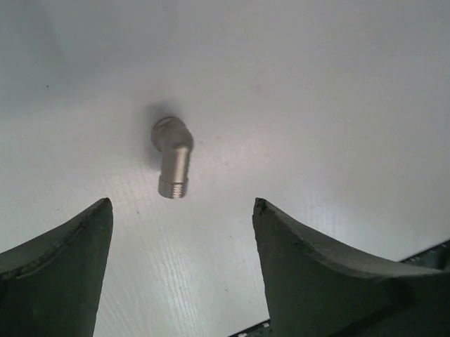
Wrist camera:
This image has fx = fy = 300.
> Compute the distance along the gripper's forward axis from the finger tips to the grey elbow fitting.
~0.06 meters
